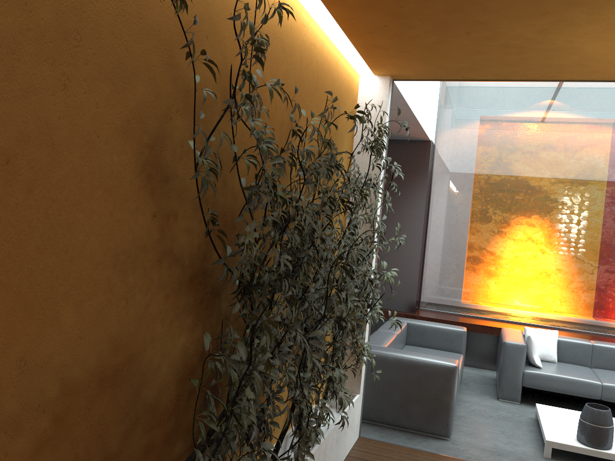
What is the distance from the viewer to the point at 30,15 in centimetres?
131

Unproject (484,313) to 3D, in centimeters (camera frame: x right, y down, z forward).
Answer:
(250, 118, 753)

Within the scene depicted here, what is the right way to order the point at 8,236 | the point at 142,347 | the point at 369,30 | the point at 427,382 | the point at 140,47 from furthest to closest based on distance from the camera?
1. the point at 427,382
2. the point at 369,30
3. the point at 142,347
4. the point at 140,47
5. the point at 8,236

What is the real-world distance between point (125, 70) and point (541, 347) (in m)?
5.84

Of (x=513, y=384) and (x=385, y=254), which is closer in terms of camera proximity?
(x=513, y=384)

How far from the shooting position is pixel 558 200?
7225 millimetres

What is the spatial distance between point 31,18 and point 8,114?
250 millimetres

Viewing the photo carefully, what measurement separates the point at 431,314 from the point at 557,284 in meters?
1.73

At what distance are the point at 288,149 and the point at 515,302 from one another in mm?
6096

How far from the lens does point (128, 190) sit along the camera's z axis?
1.73 metres

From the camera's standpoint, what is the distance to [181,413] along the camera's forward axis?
2180 millimetres

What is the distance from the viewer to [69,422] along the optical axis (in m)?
1.57

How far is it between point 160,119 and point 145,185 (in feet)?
0.79

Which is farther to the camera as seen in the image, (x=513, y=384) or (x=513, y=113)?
(x=513, y=113)

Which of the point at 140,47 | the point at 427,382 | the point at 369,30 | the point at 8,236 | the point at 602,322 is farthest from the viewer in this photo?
the point at 602,322

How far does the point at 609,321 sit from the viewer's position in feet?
23.0

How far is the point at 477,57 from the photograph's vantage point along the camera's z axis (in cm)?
364

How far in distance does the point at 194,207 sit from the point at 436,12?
181 centimetres

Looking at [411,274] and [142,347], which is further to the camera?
[411,274]

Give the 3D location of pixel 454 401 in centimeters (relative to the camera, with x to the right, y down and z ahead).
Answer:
(126, 147, 457)

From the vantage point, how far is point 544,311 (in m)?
7.27

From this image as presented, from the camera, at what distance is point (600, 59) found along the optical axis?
3.46 metres

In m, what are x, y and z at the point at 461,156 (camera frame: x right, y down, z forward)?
(2.21, -1.06, 7.63)
